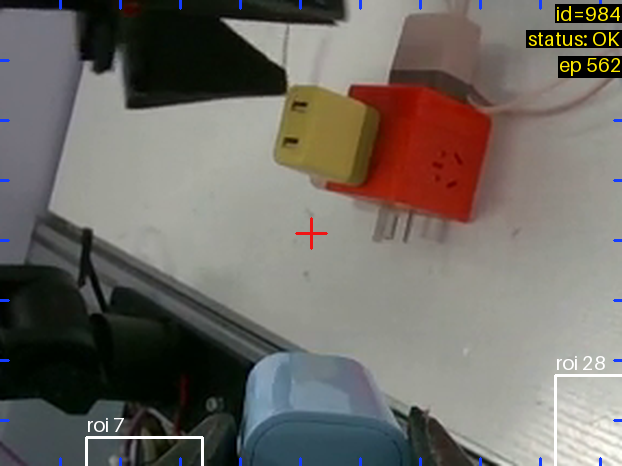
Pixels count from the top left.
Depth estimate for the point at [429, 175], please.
About 17.3 inches

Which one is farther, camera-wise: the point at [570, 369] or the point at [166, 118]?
The point at [166, 118]

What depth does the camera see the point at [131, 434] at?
About 25.9 inches

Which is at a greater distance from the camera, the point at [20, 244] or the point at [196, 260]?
The point at [20, 244]

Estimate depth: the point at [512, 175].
About 17.7 inches

